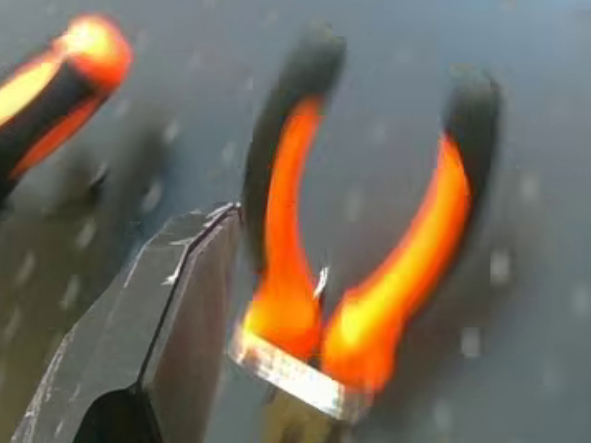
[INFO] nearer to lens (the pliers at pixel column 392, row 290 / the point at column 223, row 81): pliers at pixel column 392, row 290
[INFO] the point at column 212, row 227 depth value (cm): 11.5
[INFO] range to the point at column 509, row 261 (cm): 18.6
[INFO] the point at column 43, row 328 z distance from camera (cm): 27.4
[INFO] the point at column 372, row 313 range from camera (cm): 17.4
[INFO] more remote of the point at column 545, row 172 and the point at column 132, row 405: point at column 545, row 172
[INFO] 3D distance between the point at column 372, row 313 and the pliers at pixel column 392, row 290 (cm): 0.8
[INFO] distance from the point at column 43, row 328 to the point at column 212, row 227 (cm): 18.5
